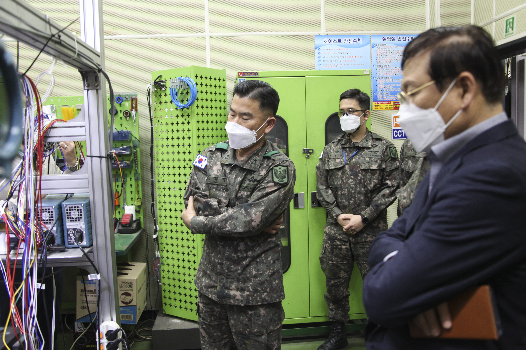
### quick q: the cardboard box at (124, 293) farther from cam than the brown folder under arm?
Yep.

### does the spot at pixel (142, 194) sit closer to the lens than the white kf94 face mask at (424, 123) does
Nope.

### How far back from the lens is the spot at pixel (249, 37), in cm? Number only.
242

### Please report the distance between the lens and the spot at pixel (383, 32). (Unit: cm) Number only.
248

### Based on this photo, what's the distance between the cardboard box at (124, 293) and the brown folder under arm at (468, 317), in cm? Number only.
180

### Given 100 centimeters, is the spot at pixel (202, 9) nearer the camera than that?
Nope.

